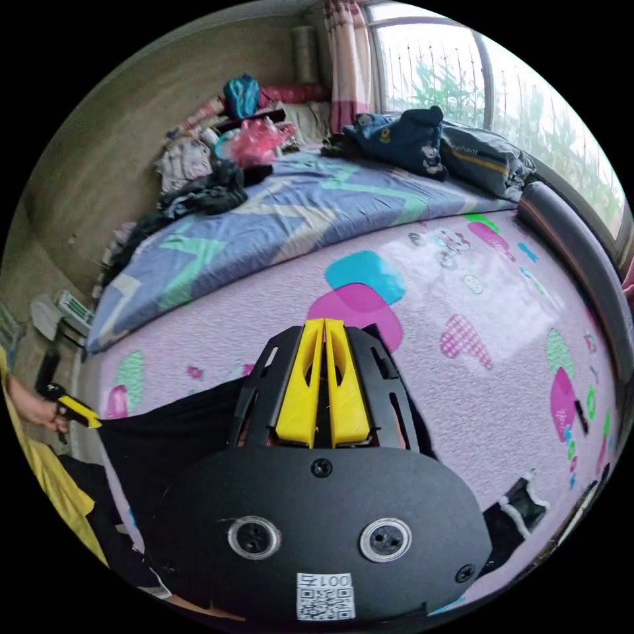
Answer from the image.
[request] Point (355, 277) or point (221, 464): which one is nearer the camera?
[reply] Point (221, 464) is closer.
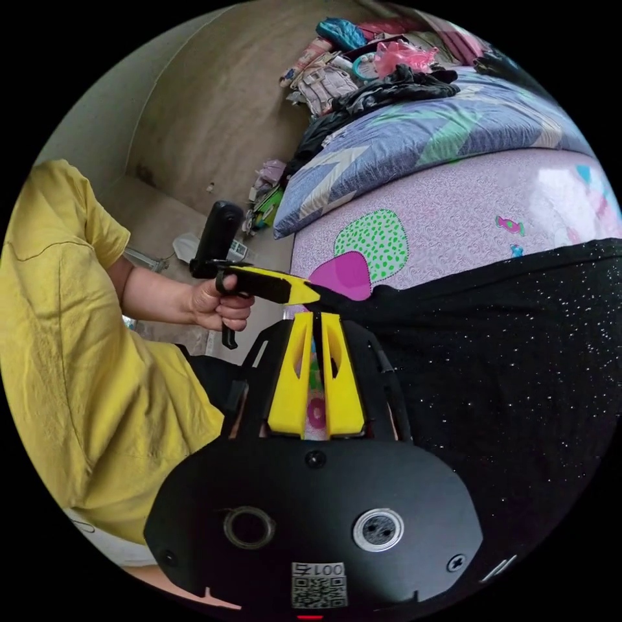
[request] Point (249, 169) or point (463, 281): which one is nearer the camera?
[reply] Point (463, 281) is closer.
